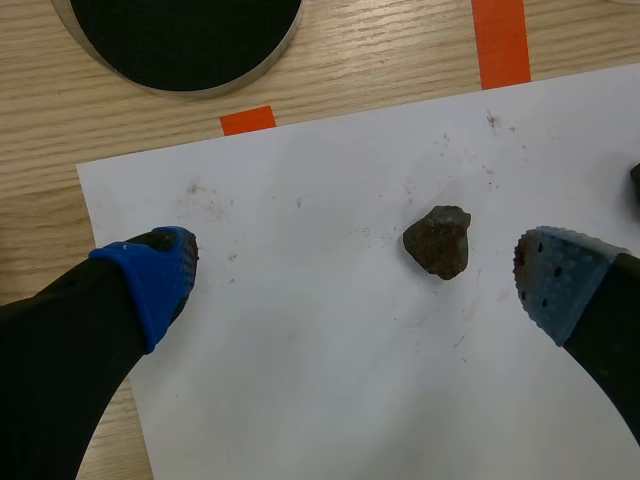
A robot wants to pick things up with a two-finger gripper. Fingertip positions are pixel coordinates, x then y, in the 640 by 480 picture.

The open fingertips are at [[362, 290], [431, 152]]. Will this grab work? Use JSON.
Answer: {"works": false, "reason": "slips"}

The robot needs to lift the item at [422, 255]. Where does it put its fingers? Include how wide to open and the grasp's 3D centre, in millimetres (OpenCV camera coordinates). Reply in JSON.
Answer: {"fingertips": [[376, 240], [486, 242]], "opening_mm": 45, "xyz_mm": [43, -2, 155]}

